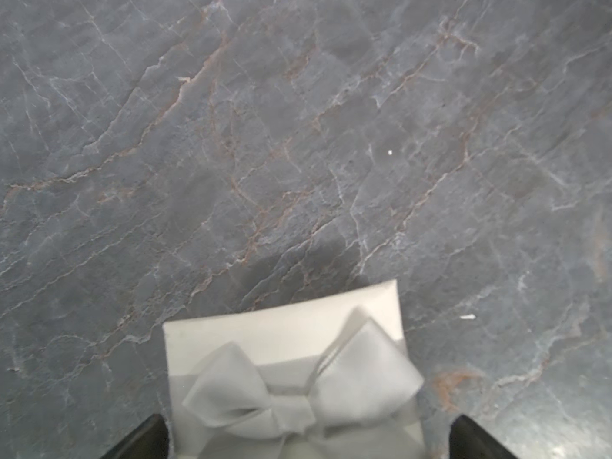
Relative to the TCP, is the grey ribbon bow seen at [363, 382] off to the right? yes
